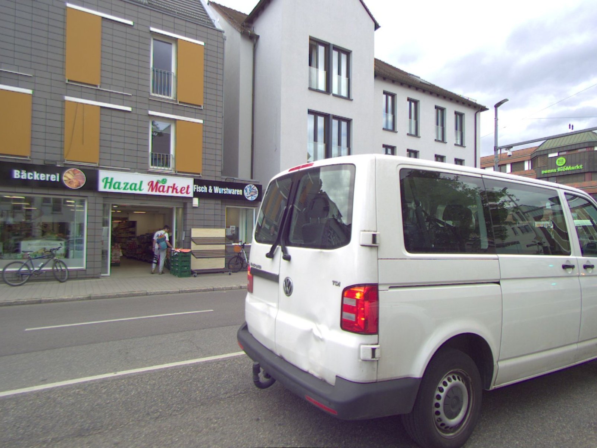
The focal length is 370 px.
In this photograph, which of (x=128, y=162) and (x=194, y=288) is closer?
(x=194, y=288)

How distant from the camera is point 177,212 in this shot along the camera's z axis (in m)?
13.7

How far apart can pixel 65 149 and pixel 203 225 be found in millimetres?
4828

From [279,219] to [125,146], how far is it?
11.2 m

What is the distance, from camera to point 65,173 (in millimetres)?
11195

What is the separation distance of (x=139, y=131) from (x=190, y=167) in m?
2.02

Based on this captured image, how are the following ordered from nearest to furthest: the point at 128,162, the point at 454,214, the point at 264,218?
the point at 264,218, the point at 454,214, the point at 128,162

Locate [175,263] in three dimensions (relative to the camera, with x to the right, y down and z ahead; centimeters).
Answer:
(-423, 128, 1250)

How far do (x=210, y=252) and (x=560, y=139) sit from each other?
202ft

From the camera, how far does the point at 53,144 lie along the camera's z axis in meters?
11.1

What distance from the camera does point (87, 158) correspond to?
11679 mm

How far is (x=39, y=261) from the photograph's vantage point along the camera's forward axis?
10.5 m

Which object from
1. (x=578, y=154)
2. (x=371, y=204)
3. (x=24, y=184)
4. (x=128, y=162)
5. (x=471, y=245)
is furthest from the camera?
(x=578, y=154)

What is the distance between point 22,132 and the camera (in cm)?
1068

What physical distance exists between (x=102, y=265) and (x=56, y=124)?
4.48 meters

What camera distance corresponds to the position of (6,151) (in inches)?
411

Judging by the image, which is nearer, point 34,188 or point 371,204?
point 371,204

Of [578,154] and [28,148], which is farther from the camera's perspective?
[578,154]

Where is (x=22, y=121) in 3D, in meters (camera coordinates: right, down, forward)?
(-8.09, -2.89, 10.68)

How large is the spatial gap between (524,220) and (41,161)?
12479 millimetres

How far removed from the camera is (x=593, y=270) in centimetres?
356

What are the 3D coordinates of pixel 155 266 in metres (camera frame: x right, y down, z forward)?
(-5.47, 1.55, 13.90)

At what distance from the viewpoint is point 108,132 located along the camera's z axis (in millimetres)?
11916
